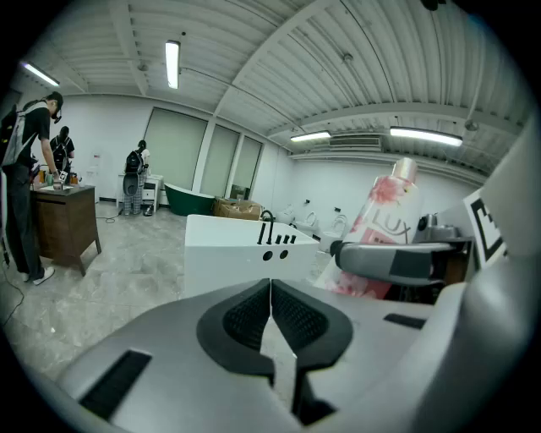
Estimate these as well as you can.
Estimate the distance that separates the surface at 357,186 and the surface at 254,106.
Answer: 3.4 m
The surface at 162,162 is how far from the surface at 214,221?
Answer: 3.0 m
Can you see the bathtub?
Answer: Yep
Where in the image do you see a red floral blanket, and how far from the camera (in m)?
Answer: I can't find the red floral blanket in this picture.
